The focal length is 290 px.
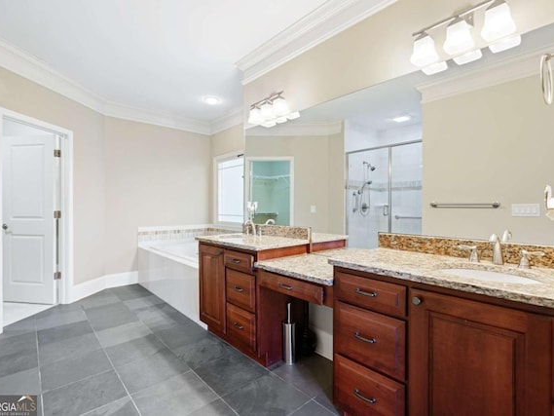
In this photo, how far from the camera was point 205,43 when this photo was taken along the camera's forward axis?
2507 millimetres

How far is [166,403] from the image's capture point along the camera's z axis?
5.48 ft

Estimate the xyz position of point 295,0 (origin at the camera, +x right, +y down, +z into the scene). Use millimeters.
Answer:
(132, -1452, 1997)

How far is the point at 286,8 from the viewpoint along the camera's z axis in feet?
6.83

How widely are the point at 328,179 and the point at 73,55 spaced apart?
8.76ft

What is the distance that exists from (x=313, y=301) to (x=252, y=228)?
4.68 ft

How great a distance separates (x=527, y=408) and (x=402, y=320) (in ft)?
1.51

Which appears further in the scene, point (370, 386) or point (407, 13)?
point (407, 13)

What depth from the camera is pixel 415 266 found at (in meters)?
1.34

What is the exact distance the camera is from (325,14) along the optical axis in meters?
2.12

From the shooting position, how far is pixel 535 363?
926 millimetres

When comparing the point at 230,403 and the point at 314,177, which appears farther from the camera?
the point at 314,177

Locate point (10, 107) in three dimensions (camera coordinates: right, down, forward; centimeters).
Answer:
(-244, -92, 270)

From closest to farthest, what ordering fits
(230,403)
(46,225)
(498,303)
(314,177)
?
(498,303), (230,403), (314,177), (46,225)

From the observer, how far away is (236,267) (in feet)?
7.11

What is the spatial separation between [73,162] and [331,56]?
3.15m

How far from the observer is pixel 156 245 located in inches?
165

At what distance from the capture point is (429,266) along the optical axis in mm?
1362

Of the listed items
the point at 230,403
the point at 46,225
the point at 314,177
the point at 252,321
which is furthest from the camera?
the point at 46,225

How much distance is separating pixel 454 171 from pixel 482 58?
1.94ft

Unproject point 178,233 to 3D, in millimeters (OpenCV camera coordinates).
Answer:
(-1555, 402, 4590)

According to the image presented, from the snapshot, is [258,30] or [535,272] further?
[258,30]

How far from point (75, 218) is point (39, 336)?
1.40m
